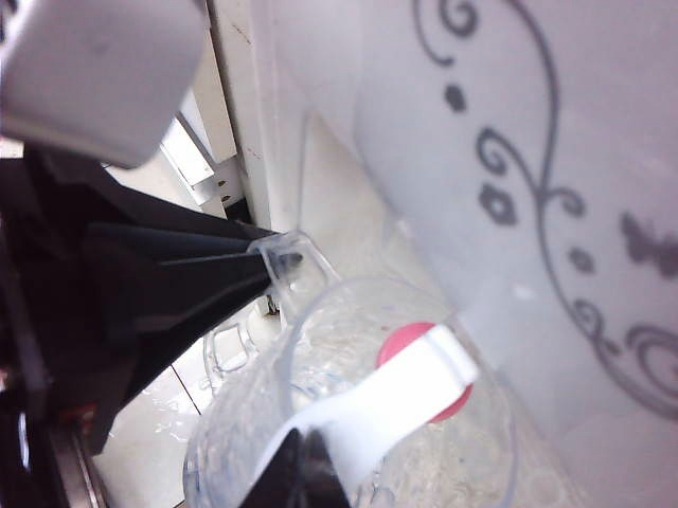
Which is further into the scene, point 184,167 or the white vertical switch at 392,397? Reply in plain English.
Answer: Comparing the white vertical switch at 392,397 and point 184,167, the more distant object is point 184,167.
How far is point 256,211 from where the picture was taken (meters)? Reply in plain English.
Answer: Seen from the camera, point 256,211 lies at a depth of 0.505 m.
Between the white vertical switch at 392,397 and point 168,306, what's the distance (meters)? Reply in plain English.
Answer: The 3D distance between the white vertical switch at 392,397 and point 168,306 comes to 0.066 m.
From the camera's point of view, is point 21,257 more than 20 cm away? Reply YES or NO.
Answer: NO
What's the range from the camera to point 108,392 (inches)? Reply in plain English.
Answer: Relative to the camera, point 108,392 sits at a depth of 4.6 in.
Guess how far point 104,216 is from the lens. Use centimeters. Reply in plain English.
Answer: From where the picture was taken, point 104,216 is about 13.3 cm away.
